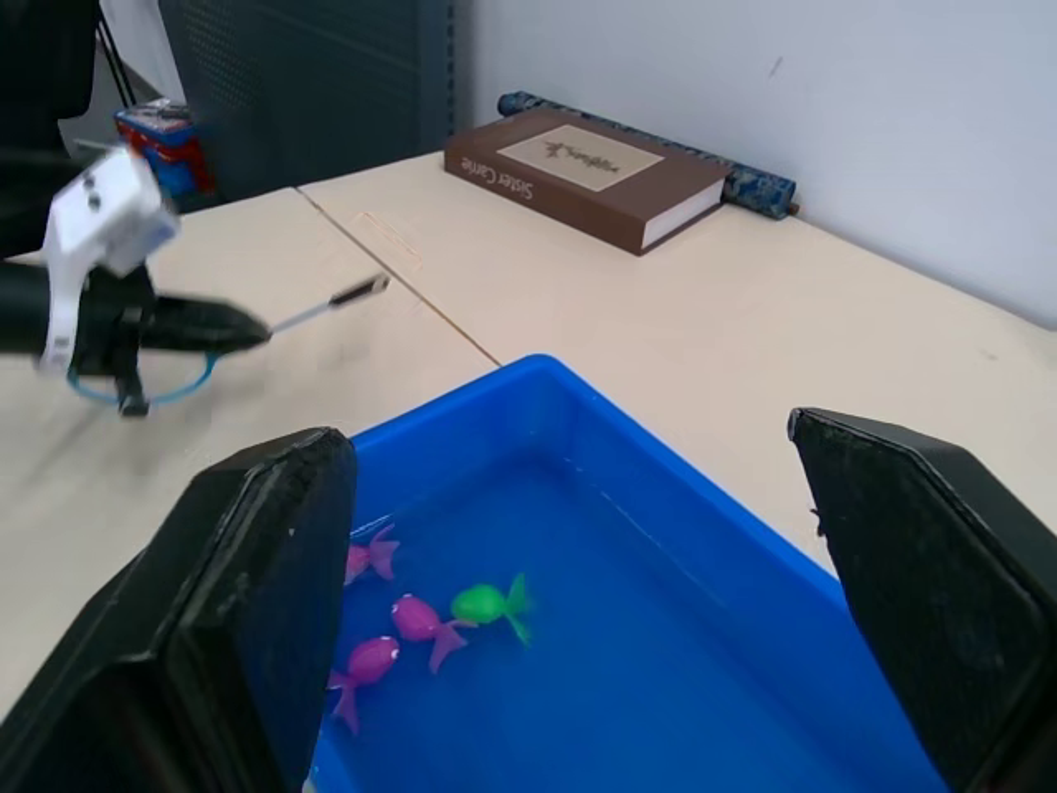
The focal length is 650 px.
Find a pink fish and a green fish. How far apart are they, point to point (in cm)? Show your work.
Pink fish: pixel (417, 620), depth ~ 27.9 cm
Green fish: pixel (483, 603), depth ~ 29.1 cm
Gap across the image ~ 2.8 cm
Depth gap = 29.1 - 27.9 = 1.2 cm
Distance = sqrt(gap across the image**2 + depth gap**2) = sqrt(2.8**2 + 1.2**2) = 3.0 cm
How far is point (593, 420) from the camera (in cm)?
31.9
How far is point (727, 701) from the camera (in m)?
0.27
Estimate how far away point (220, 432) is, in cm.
39.1
